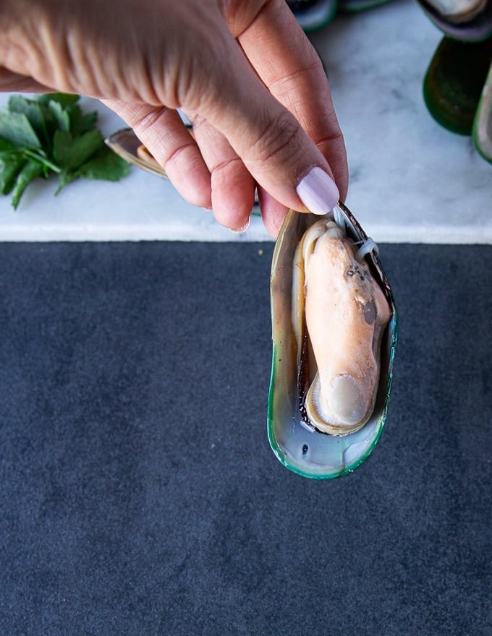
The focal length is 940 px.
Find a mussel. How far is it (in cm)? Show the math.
Pixel: (328, 345)
Endpoints: (326, 477), (339, 204)
Apparent span = sqrt((339 - 326)^2 + (477 - 204)^2) = 273 px
Real span: about 9.3 cm
Distance = focal length * real span / apparent span = 940 * 9.3 / 273 = 32.0 cm
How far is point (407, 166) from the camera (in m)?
0.43
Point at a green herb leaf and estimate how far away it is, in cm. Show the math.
Pixel: (105, 166)
Endpoints: (77, 170), (129, 165)
Apparent span = sqrt((129 - 77)^2 + (170 - 165)^2) = 52 px
Real span: about 2.5 cm
Distance = focal length * real span / apparent span = 940 * 2.5 / 52 = 45.2 cm
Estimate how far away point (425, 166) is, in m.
0.43
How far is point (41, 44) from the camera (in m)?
0.25
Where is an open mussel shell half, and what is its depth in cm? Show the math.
Pixel: (285, 368)
Endpoints: (311, 215), (322, 477)
Apparent span = sqrt((322 - 311)^2 + (477 - 215)^2) = 262 px
Real span: about 9.0 cm
Distance = focal length * real span / apparent span = 940 * 9.0 / 262 = 32.3 cm
